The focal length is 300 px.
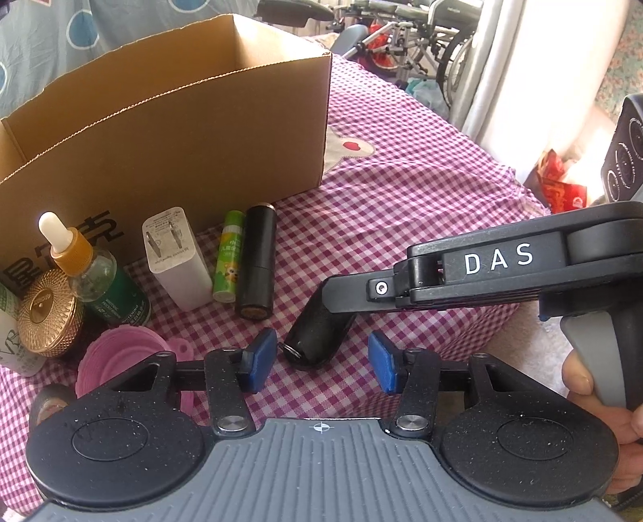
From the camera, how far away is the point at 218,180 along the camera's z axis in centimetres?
18.0

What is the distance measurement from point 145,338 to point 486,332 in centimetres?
25.5

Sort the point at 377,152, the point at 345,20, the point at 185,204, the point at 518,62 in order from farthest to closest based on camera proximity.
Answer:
the point at 345,20 > the point at 518,62 > the point at 377,152 > the point at 185,204

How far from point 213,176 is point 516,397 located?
18.7 cm

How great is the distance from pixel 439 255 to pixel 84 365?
0.185 m

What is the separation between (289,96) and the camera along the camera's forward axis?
15.7 centimetres

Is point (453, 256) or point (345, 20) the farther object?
point (345, 20)

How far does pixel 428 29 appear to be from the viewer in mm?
846

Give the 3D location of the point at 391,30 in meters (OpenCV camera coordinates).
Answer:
(0.250, -0.829, 0.830)

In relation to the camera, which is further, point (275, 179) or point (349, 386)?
point (275, 179)

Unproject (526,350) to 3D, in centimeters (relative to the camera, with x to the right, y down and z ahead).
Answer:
(17.5, 7.6, 20.7)

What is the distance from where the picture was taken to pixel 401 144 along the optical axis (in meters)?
0.282

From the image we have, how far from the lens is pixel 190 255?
0.143 meters

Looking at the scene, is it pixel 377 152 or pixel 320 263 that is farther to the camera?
pixel 377 152

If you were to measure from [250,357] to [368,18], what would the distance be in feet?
5.035

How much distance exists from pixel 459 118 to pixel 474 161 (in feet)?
3.264

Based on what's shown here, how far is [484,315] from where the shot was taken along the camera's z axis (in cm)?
18.7

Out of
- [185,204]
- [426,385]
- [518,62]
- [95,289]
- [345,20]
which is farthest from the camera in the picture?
[345,20]

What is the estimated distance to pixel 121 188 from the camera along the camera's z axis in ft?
0.469

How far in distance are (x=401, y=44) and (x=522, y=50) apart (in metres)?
0.450

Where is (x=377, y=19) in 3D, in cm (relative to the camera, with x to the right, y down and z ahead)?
(25.0, -109.2, 102.8)

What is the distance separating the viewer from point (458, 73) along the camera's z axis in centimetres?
99.6

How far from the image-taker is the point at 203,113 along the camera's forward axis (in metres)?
0.137
